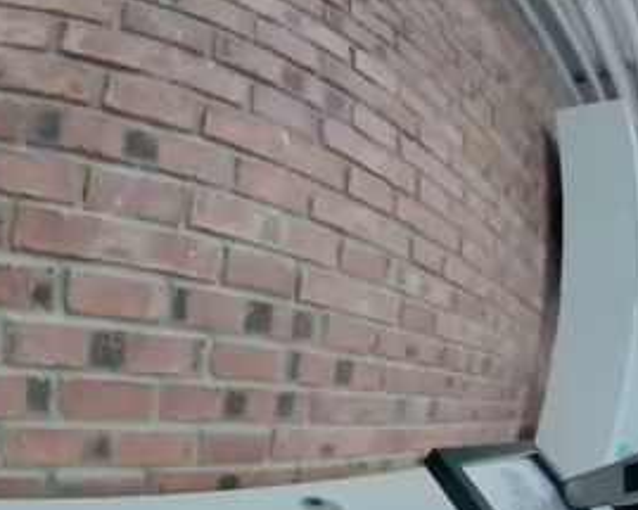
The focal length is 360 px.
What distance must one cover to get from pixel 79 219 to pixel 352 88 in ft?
1.600

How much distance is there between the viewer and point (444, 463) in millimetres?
211

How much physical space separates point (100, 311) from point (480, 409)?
0.947 meters

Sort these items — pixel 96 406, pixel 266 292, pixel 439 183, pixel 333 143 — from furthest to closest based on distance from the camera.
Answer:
1. pixel 439 183
2. pixel 333 143
3. pixel 266 292
4. pixel 96 406

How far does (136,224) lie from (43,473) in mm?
299

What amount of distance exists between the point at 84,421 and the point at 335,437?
0.400m

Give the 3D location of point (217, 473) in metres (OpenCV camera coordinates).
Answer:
(-0.117, 0.278, 0.396)

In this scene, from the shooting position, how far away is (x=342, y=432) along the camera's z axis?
561mm

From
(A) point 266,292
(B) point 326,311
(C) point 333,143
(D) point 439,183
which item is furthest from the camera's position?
(D) point 439,183

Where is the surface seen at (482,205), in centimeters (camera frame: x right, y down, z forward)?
(38.9, -13.0, 93.7)

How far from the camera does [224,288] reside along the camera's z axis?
17.09 inches

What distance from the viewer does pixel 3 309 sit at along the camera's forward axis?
0.257 m

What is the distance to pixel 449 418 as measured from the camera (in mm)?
807

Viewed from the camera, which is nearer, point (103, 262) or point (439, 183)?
point (103, 262)

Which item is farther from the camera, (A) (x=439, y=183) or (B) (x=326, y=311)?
(A) (x=439, y=183)

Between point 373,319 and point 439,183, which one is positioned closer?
point 373,319

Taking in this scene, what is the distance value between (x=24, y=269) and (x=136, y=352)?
0.150 metres

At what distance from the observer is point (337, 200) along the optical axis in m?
0.583

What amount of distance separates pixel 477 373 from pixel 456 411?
0.120 m

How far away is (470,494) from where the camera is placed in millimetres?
191

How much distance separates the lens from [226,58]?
18.95 inches

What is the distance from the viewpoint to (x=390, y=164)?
0.684m

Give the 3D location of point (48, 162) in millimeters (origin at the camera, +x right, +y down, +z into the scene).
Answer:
(-257, -116, 312)
